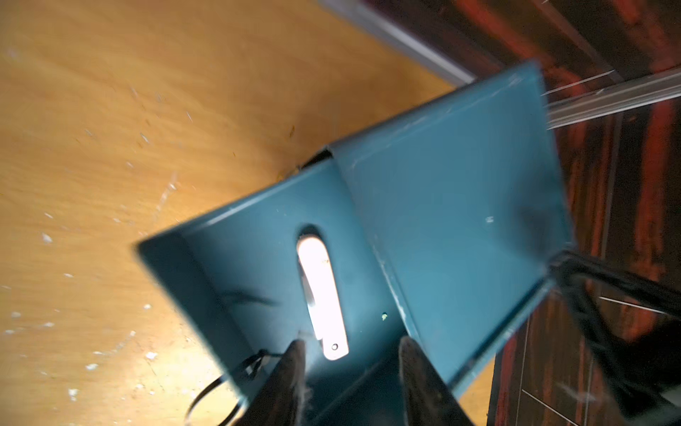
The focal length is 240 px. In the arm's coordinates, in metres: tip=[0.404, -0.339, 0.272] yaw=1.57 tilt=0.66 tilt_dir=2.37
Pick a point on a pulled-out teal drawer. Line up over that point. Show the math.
Pulled-out teal drawer: at (258, 258)
Where the gripper would land: (285, 282)
Error right in the picture ~ -0.020 m
Error up in the picture ~ 0.019 m
Picture right, in the arm's axes = (cos(yaw), sin(yaw)) = (cos(1.57), sin(1.57)) = (0.001, 1.000)
Picture up, in the arm's axes = (-sin(yaw), cos(yaw)) = (-1.000, 0.001)
Move = error right * picture right + error up * picture up = -0.020 * (0.001, 1.000) + 0.019 * (-1.000, 0.001) = (-0.019, -0.020) m
New position = tip + move = (0.404, -0.339) + (-0.019, -0.020) = (0.385, -0.359) m
Distance to move = sqrt((-0.019)**2 + (-0.020)**2) = 0.028 m
Lined up before the move (within 0.02 m)? 0.028 >= 0.02, so no
